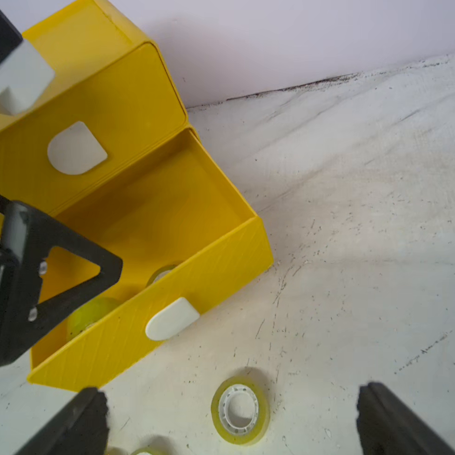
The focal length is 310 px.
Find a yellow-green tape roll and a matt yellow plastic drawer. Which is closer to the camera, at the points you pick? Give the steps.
Yellow-green tape roll: at (241, 430), depth ≈ 26.2 cm
Matt yellow plastic drawer: at (155, 203), depth ≈ 34.0 cm
Compare the depths: 26.2 < 34.0
Closer to the camera: yellow-green tape roll
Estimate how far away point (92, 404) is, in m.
0.09
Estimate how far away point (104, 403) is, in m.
0.10
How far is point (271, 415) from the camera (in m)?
0.27
